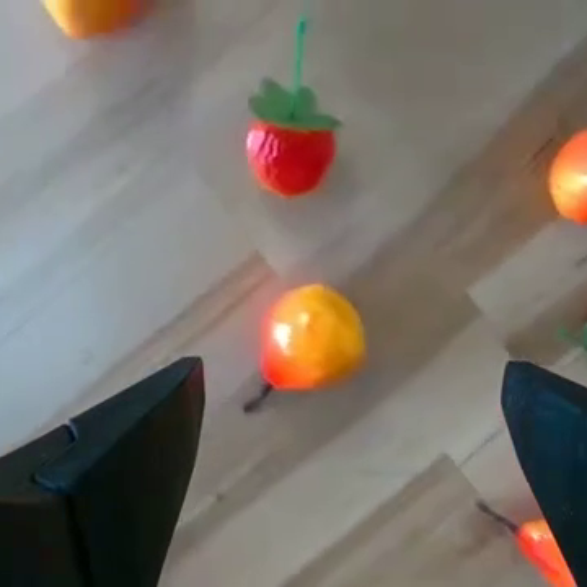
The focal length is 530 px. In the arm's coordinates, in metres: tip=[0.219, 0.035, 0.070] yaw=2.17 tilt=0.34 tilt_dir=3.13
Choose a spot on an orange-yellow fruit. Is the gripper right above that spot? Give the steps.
Orange-yellow fruit: pixel (310, 336)
Spot straight below the gripper: (310, 354)
Error right in the picture ≈ 0.000 m
Error up in the picture ≈ 0.005 m
Picture right, in the arm's axes = (cos(yaw), sin(yaw)) = (cos(2.17), sin(2.17)) = (-0.564, 0.826)
Picture up, in the arm's axes = (-sin(yaw), cos(yaw)) = (-0.826, -0.564)
Move = error right · picture right + error up · picture up = 0.000 · (-0.564, 0.826) + 0.005 · (-0.826, -0.564) = (-0.004, -0.003) m
Target = tip + move = (0.219, 0.035) + (-0.004, -0.003) = (0.215, 0.032) m
Length of the move = √((-0.004)² + (-0.003)²) = 0.005 m
Lined up (within 0.02 m)? 0.005 < 0.02, so yes
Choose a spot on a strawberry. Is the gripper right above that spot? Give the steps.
Strawberry: pixel (291, 150)
Spot straight below the gripper: (310, 354)
Error right in the picture ≈ -0.004 m
Error up in the picture ≈ 0.057 m
Picture right, in the arm's axes = (cos(yaw), sin(yaw)) = (cos(2.17), sin(2.17)) = (-0.564, 0.826)
Picture up, in the arm's axes = (-sin(yaw), cos(yaw)) = (-0.826, -0.564)
Move = error right · picture right + error up · picture up = -0.004 · (-0.564, 0.826) + 0.057 · (-0.826, -0.564) = (-0.045, -0.035) m
Target = tip + move = (0.219, 0.035) + (-0.045, -0.035) = (0.174, 0.000) m
Length of the move = √((-0.045)² + (-0.035)²) = 0.057 m
Lined up (within 0.02 m)? 0.057 ≥ 0.02, so no
